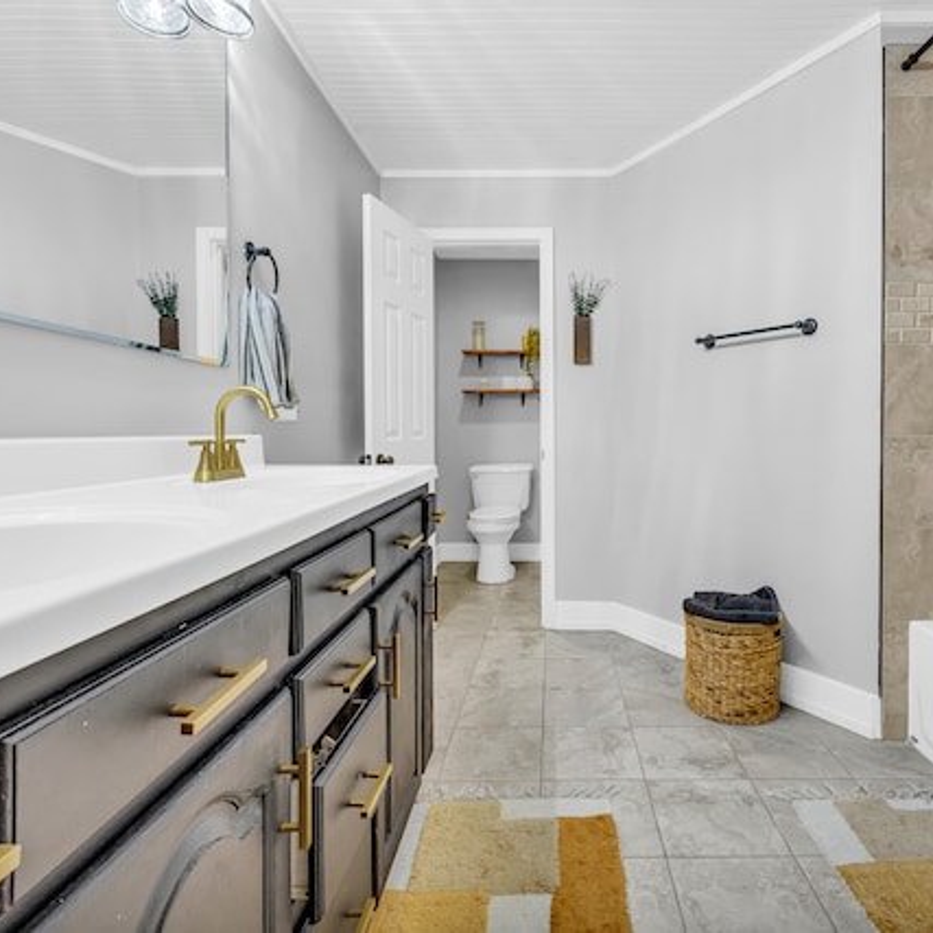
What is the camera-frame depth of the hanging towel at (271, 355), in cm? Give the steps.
Edges: (260, 288), (274, 407)
True span across the view ≈ 37.1 cm
Apparent span = √((274 - 260)² + (407 - 288)²) = 120 px
Focal length ≈ 610 px
Distance = focal length · true span / apparent span = 610 · 37.1 / 120 = 188.6 cm
